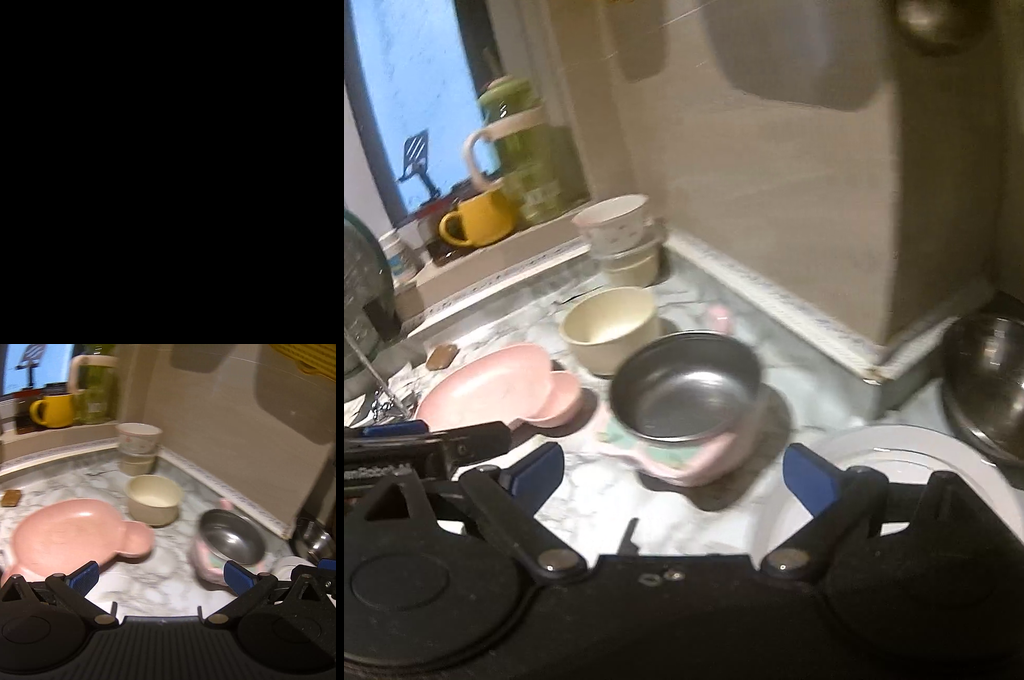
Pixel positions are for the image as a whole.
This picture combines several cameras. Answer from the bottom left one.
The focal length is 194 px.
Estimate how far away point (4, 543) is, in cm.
26.2
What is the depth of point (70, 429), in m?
0.412
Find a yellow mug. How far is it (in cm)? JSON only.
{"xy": [54, 410], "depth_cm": 35.5}
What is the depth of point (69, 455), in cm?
43.6
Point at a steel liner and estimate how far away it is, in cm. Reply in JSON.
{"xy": [231, 543], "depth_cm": 33.8}
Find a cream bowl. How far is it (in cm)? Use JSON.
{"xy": [153, 499], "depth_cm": 44.0}
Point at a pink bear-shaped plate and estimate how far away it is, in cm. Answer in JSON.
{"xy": [73, 536], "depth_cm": 31.4}
